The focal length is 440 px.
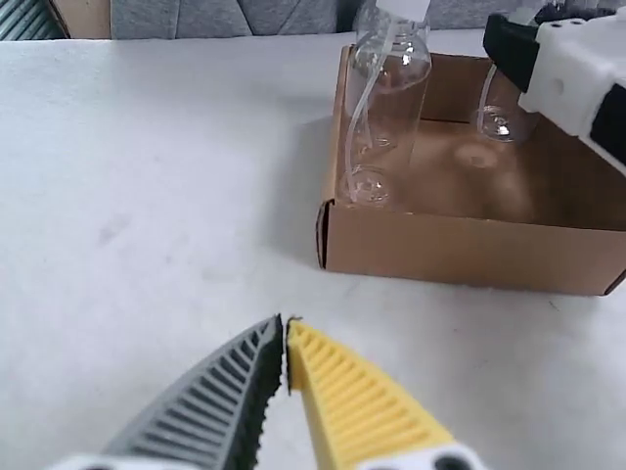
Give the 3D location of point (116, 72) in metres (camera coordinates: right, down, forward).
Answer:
(-0.199, -0.163, 0.446)

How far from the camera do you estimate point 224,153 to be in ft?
1.19

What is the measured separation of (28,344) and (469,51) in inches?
20.02

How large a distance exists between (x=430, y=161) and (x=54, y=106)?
0.34 m

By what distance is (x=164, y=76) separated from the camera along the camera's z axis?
0.44m

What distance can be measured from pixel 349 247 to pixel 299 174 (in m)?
0.11

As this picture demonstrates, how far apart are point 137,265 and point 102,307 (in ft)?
0.11

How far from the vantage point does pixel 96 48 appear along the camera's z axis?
0.48 meters

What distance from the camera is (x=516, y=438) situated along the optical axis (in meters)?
0.21

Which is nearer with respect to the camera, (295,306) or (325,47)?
(295,306)

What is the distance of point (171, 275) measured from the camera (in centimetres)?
28.7

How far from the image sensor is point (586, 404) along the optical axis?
22.4 cm

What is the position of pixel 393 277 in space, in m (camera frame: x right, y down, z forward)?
(0.051, 0.027, 0.285)

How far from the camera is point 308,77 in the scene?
0.44 metres

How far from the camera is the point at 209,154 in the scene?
0.36 m

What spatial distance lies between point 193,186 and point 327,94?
0.551ft

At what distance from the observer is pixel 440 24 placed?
0.54 meters

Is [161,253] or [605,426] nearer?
[605,426]

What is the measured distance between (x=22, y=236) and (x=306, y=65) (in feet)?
0.99

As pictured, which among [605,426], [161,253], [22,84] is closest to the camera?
[605,426]

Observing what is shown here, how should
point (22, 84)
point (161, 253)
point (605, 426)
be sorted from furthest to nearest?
point (22, 84)
point (161, 253)
point (605, 426)

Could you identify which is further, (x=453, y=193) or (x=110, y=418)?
(x=453, y=193)

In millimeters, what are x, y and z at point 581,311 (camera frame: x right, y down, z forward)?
(155, 44, 258)
